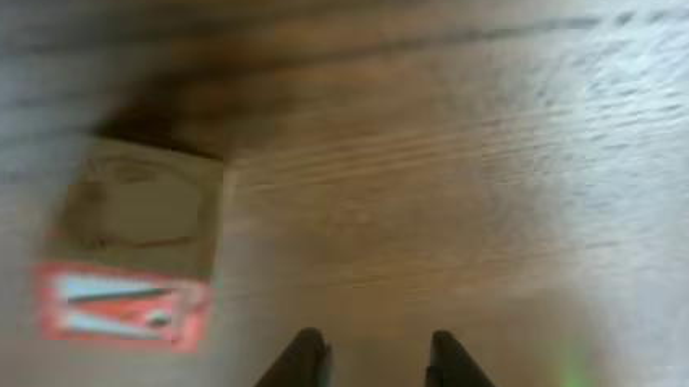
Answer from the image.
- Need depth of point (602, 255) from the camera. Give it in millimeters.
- 153 mm
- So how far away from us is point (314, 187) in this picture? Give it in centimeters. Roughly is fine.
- 13 cm
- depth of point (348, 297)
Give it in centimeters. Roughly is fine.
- 17 cm
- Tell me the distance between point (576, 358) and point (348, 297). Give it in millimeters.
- 105 mm
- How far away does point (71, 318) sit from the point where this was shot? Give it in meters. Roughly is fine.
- 0.11 m
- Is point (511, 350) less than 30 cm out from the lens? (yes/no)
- yes
